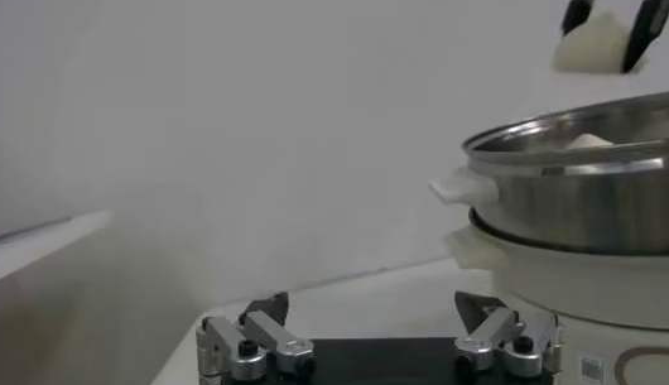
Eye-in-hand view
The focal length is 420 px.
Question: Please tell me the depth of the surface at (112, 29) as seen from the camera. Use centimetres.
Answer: Approx. 63.7 centimeters

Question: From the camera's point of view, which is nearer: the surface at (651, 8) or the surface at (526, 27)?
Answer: The surface at (651, 8)

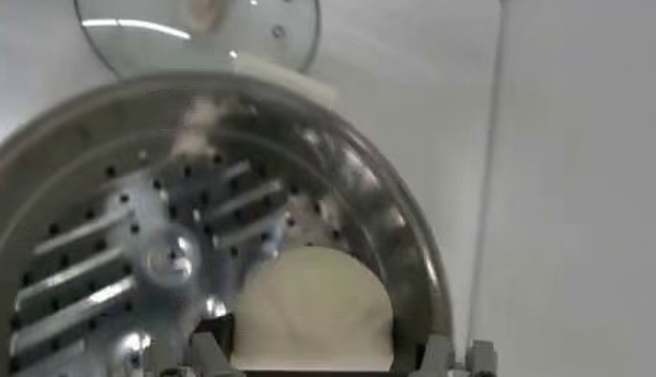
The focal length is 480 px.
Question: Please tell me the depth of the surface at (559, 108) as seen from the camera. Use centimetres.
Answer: Approx. 54.4 centimeters

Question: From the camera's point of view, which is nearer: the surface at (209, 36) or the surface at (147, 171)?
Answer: The surface at (147, 171)

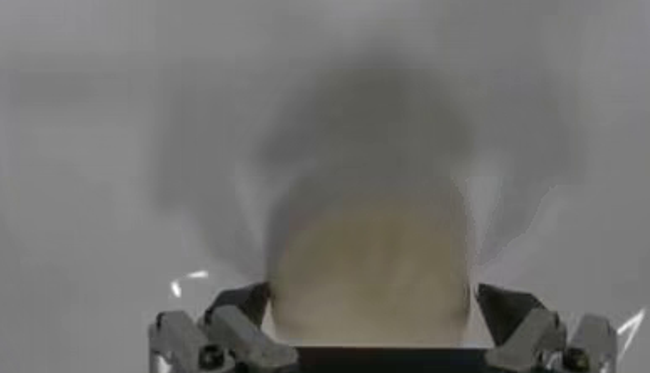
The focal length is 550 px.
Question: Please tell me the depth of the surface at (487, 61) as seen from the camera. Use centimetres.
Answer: Approx. 22.8 centimeters

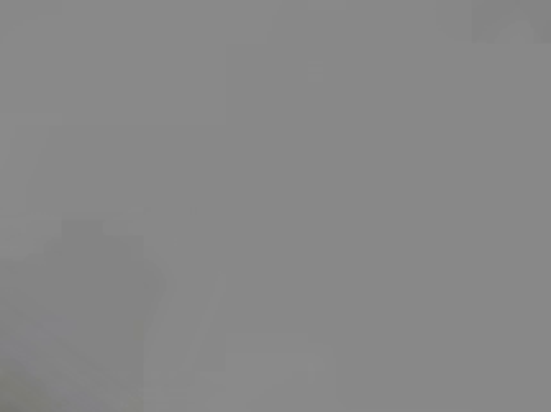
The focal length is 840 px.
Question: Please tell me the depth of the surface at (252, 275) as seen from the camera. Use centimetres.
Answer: Approx. 65.5 centimeters

